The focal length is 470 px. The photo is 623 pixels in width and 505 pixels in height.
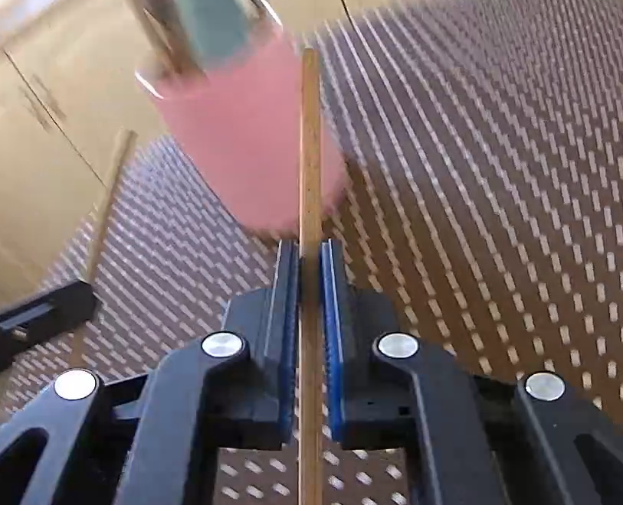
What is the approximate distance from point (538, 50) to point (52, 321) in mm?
349

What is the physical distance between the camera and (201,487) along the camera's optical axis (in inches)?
2.38

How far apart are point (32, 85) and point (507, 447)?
1.19m

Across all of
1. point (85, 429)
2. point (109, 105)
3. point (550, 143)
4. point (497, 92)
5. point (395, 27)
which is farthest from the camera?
point (109, 105)

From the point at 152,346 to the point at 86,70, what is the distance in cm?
98.7

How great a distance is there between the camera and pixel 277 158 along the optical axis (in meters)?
0.25

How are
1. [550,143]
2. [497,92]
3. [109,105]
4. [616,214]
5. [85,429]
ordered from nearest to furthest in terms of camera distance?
[85,429] < [616,214] < [550,143] < [497,92] < [109,105]

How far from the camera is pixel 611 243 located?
0.20m

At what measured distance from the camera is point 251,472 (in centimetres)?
19.7

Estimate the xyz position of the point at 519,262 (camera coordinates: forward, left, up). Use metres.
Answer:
(0.213, -0.099, -0.009)

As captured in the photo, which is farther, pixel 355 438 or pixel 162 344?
pixel 162 344

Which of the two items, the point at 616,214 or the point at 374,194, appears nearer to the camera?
the point at 616,214

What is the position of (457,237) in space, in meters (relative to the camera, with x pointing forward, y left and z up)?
(0.235, -0.074, 0.006)

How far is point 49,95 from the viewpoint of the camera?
0.98 metres

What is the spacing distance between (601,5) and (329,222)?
29.3 cm

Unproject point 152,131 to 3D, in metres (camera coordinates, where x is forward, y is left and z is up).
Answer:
(1.180, 0.424, 0.310)

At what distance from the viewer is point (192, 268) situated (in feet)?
0.95

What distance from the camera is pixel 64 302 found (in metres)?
0.19

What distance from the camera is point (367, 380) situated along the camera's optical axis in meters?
0.08

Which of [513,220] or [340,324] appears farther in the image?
[513,220]

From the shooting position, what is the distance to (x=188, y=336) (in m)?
0.26

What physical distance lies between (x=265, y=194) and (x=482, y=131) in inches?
5.42

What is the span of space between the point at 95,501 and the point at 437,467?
0.05 metres
